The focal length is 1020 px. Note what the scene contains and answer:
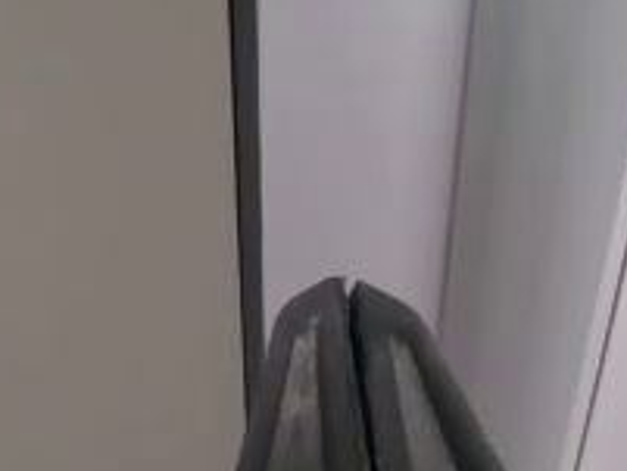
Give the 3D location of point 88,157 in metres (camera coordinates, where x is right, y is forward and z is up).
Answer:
(-0.096, 0.440, 0.033)

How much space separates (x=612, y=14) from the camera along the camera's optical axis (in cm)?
49.4

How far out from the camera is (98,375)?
1.631 feet

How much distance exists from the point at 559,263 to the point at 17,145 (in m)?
0.299

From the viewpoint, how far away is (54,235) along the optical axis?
1.497 feet

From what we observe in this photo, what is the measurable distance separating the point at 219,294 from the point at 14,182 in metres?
0.108

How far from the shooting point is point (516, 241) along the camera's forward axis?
640 millimetres

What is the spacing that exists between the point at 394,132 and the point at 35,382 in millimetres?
347

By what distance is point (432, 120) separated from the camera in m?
0.743

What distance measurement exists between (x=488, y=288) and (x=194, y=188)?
30.5 centimetres

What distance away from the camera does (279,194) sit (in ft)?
2.479

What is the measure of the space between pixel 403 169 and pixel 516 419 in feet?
0.682

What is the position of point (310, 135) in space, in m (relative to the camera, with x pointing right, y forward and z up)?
(-0.003, 0.735, 0.068)

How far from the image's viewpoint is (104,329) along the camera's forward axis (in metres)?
0.484

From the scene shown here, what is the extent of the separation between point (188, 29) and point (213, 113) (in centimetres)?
3.7

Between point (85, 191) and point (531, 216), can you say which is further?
point (531, 216)

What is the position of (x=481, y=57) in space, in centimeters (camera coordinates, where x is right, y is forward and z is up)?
(10.9, 68.9, 11.4)

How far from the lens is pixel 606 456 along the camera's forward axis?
0.576 meters

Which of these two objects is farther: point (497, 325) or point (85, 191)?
point (497, 325)

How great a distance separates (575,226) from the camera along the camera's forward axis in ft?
1.781
